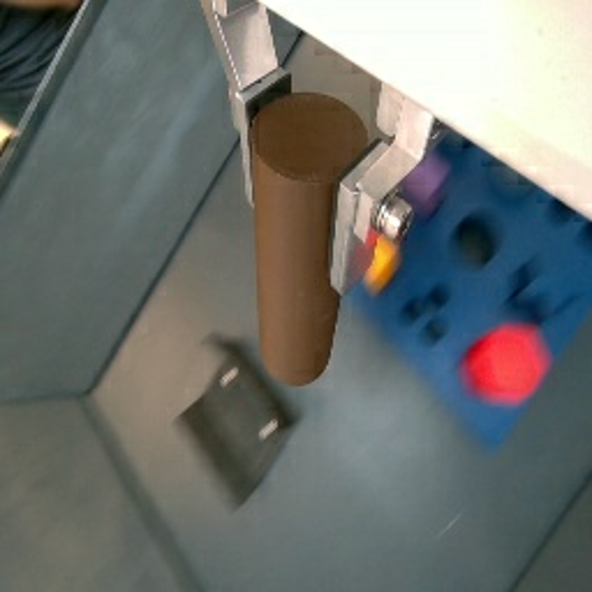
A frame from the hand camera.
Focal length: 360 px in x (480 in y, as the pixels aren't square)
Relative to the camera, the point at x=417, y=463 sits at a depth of 0.408 m.
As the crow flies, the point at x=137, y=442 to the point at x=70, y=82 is 0.383 m.
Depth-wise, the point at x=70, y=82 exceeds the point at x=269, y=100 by 0.321 m.
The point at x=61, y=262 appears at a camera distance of 0.511 m.
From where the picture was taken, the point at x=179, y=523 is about 0.497 m away.
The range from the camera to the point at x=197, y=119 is 0.510 m.
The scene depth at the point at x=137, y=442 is 0.534 m.
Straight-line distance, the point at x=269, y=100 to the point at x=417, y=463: 0.368 m.
